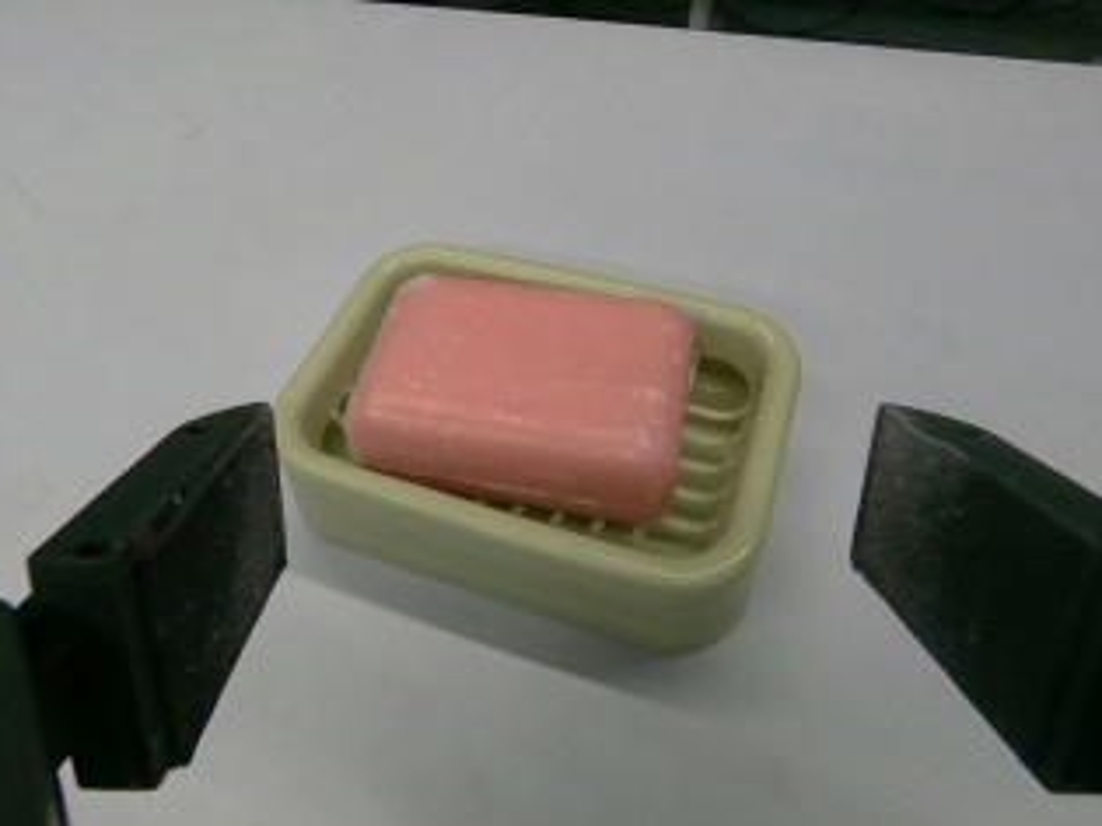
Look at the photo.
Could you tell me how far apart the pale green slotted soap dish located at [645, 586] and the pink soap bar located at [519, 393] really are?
5.0 centimeters
